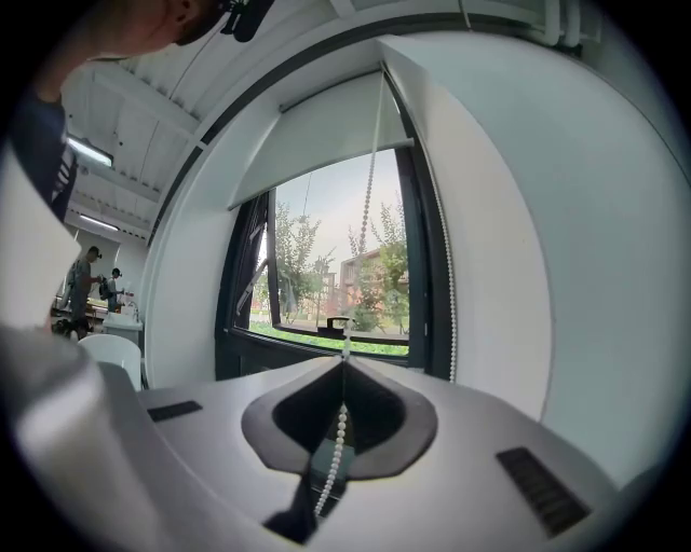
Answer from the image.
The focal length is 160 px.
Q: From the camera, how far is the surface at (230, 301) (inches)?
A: 22.3 in
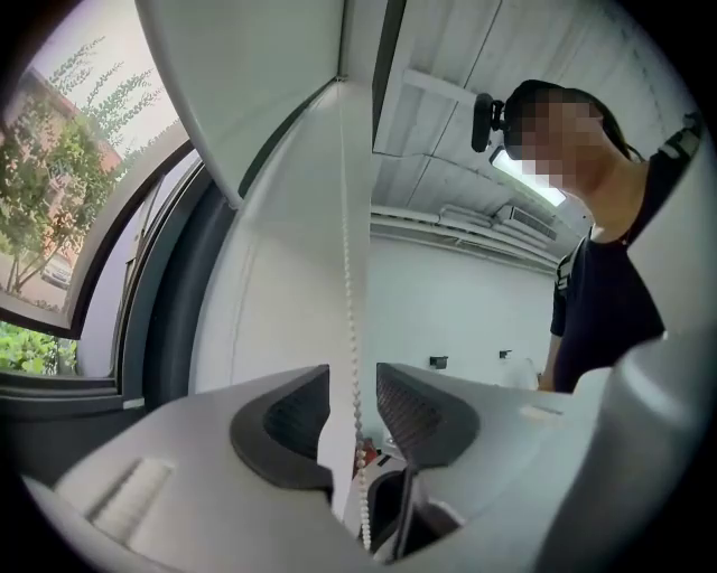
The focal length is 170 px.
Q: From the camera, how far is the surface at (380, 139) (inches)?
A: 43.1 in
